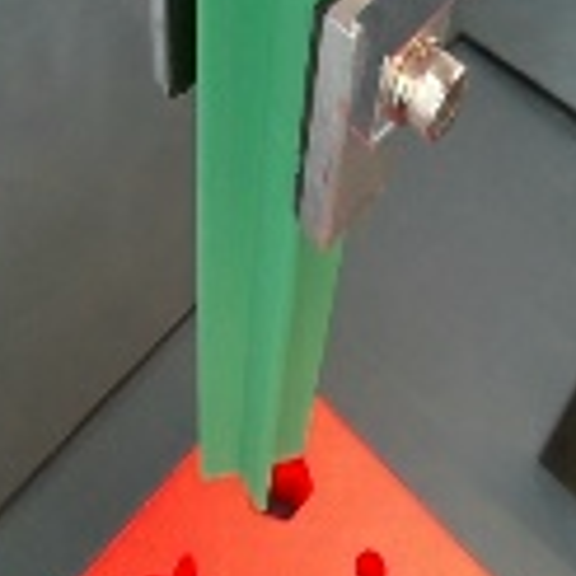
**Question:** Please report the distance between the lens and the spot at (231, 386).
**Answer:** The camera is separated from the spot at (231, 386) by 8.3 inches.

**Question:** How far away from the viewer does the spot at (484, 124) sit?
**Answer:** The camera sees the spot at (484, 124) at a depth of 23.8 inches.

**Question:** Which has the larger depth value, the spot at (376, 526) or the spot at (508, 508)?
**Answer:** Between the spot at (376, 526) and the spot at (508, 508), the more distant from the lens is the spot at (508, 508).

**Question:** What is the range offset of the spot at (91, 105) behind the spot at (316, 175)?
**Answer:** The extra depth of the spot at (91, 105) over the spot at (316, 175) is 12.0 inches.

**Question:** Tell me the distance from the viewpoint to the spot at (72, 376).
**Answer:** Judging by eye, the spot at (72, 376) is 17.3 inches from the camera.

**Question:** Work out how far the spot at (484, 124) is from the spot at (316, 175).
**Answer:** A string stretched from the spot at (484, 124) to the spot at (316, 175) would measure 19.6 inches.

